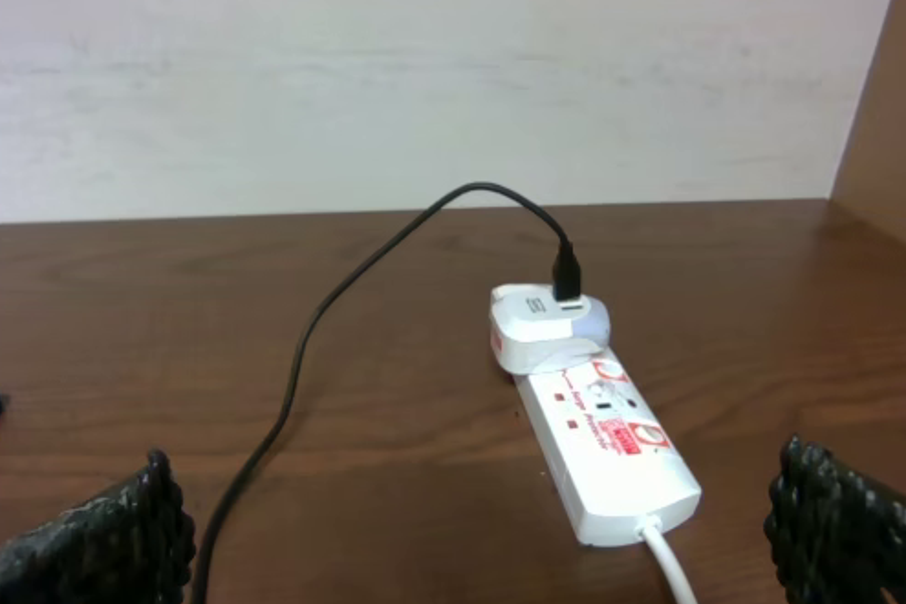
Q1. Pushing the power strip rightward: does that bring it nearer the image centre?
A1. no

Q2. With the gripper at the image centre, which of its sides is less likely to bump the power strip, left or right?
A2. left

